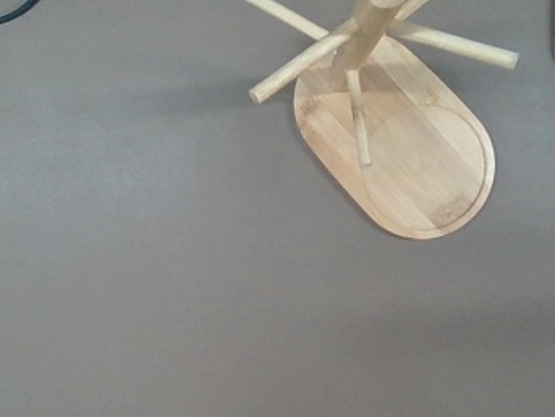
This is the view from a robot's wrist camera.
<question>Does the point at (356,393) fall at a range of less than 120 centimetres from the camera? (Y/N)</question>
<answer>Y</answer>
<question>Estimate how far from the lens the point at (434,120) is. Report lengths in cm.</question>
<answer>Approx. 61.1 centimetres</answer>
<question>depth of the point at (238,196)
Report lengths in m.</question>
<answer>Approx. 0.625 metres</answer>
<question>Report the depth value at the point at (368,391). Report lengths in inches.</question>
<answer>Approx. 24.7 inches</answer>
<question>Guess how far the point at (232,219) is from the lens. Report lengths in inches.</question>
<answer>Approx. 24.6 inches</answer>
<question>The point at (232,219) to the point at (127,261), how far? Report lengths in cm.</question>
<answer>Approx. 11.4 centimetres</answer>
